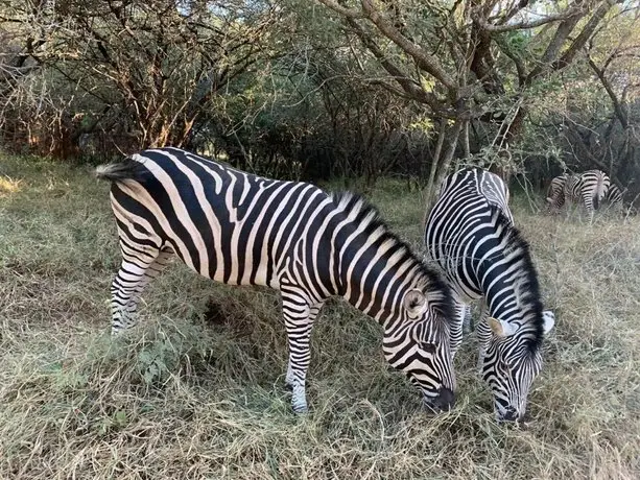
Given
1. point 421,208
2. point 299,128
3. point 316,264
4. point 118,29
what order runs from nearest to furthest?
1. point 316,264
2. point 118,29
3. point 421,208
4. point 299,128

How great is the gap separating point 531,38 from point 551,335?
413 centimetres

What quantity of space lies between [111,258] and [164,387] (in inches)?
100

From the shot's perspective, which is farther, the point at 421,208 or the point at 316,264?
the point at 421,208

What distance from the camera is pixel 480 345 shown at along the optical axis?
157 inches

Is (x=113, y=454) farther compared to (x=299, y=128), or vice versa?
(x=299, y=128)

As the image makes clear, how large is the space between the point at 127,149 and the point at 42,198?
4.59 metres

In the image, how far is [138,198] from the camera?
354cm

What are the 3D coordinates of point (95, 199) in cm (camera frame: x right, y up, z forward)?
(-354, 63, 756)

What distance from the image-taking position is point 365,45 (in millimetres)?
5555

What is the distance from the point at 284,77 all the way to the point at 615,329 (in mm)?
5431

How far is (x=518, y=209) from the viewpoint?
9.12 meters

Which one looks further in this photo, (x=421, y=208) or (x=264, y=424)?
(x=421, y=208)

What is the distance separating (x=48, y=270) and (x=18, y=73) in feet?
9.91

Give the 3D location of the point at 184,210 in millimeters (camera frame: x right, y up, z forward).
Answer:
(-987, 216, 3488)

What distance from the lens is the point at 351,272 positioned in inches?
124

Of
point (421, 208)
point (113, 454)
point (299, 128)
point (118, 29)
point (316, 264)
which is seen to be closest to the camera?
point (113, 454)

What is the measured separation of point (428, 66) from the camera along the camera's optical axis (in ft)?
15.3

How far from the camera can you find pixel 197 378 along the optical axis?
3416 mm

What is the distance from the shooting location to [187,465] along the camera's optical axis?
8.95ft

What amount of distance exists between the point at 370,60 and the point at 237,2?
6.45ft

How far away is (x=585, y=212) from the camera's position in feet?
31.1

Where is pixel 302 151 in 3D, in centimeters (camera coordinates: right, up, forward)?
(-43, 214, 1162)
